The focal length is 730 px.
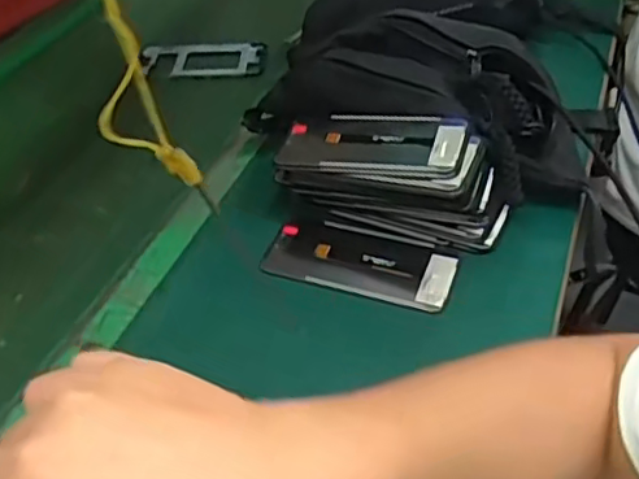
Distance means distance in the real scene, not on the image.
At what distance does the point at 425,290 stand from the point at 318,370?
0.351 feet

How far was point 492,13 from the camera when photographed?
826 mm

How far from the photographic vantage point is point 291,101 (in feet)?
2.278

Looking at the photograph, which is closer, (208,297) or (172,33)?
(208,297)

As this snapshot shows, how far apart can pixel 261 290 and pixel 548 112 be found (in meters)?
0.296

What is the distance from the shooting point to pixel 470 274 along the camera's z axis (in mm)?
594

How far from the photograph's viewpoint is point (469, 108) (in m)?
0.636

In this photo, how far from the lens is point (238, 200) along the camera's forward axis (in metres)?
0.680

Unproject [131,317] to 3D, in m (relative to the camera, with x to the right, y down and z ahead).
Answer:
(-0.150, 0.062, 0.577)

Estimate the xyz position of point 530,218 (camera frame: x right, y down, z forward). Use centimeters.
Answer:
(18.0, -1.8, 62.4)

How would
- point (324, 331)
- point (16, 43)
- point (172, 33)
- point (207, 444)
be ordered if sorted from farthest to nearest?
point (172, 33) → point (16, 43) → point (324, 331) → point (207, 444)

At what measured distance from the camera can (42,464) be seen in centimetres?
24.3

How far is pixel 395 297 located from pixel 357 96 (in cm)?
19.2

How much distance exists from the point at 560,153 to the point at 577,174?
2.3 centimetres

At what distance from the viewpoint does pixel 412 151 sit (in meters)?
0.600

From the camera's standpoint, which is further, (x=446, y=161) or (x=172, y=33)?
(x=172, y=33)

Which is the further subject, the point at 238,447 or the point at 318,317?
the point at 318,317

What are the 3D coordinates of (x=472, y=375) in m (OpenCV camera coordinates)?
(0.074, 0.066, 0.355)

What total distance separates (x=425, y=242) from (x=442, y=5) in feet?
1.042

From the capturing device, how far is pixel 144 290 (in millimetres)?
598

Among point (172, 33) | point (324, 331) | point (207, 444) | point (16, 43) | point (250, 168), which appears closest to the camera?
point (207, 444)

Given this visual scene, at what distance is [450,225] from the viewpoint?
1.997 feet

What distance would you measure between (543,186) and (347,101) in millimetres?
187
